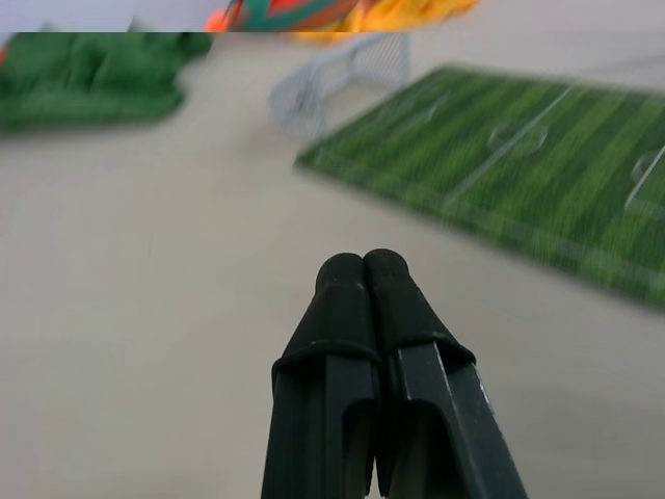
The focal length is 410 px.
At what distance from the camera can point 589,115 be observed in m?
0.308

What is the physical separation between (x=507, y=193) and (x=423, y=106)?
141mm

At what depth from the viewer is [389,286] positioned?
0.255 ft

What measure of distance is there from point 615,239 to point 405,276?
182mm

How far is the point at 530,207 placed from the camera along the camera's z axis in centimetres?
24.2

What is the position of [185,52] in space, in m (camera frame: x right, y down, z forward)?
(-0.193, -0.262, 0.534)

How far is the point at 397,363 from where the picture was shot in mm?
61

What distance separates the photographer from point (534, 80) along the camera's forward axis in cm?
36.9

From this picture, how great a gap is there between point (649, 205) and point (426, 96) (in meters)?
0.209

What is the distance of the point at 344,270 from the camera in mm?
85

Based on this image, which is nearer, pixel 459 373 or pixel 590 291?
pixel 459 373

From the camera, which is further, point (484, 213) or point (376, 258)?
point (484, 213)

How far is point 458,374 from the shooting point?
6.3 cm

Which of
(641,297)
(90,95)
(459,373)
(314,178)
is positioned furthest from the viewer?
(90,95)

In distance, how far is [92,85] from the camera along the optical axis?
46.4cm

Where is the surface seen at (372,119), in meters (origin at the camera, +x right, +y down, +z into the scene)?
(0.035, -0.115, 0.355)

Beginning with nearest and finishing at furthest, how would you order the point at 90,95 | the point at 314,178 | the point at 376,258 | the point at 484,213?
the point at 376,258
the point at 484,213
the point at 314,178
the point at 90,95

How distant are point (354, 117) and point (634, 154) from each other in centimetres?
20.8

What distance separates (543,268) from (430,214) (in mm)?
75

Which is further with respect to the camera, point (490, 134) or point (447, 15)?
point (447, 15)

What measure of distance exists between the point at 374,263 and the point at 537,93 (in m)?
0.339

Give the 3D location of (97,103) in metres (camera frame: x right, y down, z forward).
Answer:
(-0.268, -0.168, 0.461)

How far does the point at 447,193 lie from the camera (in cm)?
26.8
